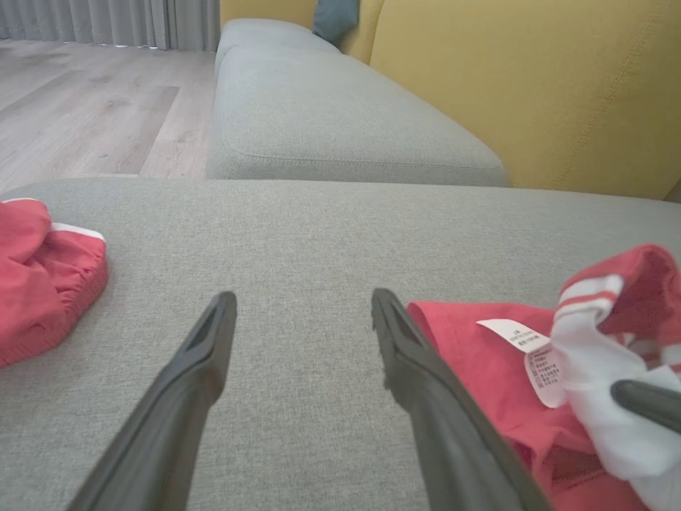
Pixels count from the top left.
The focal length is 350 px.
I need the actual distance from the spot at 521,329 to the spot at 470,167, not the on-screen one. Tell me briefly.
Around 20.6 inches.
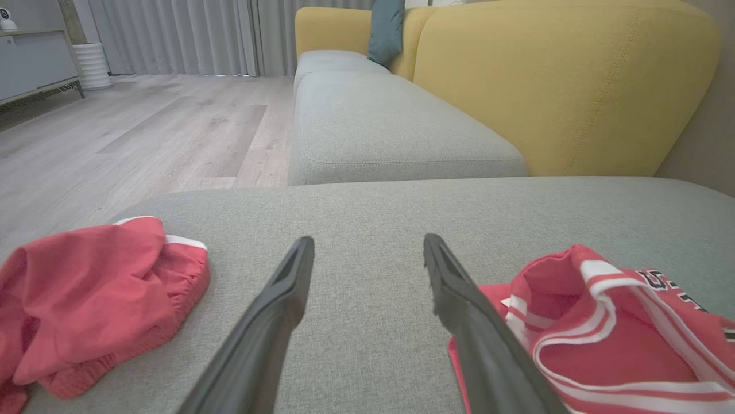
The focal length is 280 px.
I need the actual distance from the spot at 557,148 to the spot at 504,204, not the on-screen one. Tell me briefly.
Around 15.7 inches.
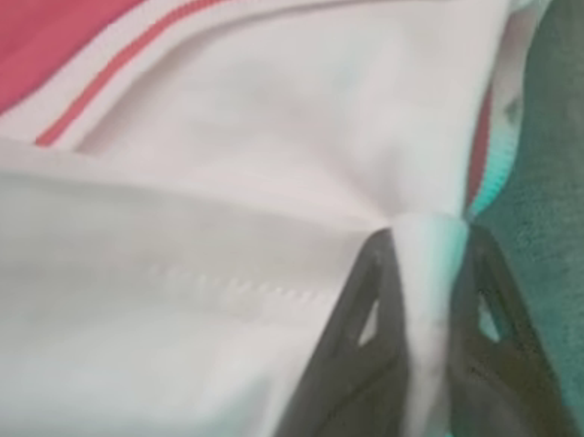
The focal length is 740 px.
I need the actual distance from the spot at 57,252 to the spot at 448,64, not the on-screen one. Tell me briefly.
Around 3.1 inches.
